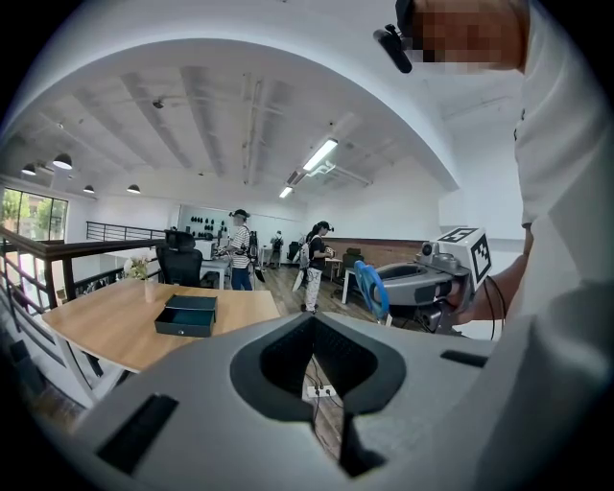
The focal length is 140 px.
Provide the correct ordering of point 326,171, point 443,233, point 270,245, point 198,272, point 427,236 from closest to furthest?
point 198,272
point 443,233
point 427,236
point 326,171
point 270,245

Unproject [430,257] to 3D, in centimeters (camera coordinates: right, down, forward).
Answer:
(18.1, 2.2, 17.8)

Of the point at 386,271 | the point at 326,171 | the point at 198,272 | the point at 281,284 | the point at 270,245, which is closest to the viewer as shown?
the point at 386,271

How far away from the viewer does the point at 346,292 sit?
2.794 m

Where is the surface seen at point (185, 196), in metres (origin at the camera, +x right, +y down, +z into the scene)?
(-5.099, -1.946, 4.815)

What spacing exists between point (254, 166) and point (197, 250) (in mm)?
3770

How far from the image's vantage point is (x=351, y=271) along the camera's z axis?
2.774m

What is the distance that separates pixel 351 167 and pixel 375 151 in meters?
0.881

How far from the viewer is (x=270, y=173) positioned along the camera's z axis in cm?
471.0

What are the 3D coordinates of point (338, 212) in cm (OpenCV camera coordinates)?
(94.4, -96.3, 447.3)

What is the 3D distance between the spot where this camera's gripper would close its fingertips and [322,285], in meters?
4.054

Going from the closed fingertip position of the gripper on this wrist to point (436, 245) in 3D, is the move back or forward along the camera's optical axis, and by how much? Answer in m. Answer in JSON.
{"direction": "forward", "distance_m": 0.066}

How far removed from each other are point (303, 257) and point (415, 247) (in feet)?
6.646

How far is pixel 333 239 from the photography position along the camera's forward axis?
4668 mm

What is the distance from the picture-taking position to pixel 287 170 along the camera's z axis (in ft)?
14.442

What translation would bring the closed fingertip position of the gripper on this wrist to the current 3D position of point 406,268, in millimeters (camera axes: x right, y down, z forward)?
(142, -13, 86)

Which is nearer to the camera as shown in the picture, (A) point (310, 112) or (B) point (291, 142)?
(A) point (310, 112)

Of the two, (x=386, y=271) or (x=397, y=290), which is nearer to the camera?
(x=397, y=290)

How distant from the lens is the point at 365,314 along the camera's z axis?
92.44 inches

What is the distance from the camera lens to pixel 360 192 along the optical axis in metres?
3.619

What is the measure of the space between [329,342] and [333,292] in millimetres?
3597

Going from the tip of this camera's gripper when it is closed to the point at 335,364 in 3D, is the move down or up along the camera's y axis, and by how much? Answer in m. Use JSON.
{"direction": "down", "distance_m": 0.025}

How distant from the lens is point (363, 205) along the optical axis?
11.536 feet

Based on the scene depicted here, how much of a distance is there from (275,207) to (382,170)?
426.8cm

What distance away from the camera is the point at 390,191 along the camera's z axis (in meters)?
2.758

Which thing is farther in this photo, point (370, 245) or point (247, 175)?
point (247, 175)

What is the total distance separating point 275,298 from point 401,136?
3147 mm
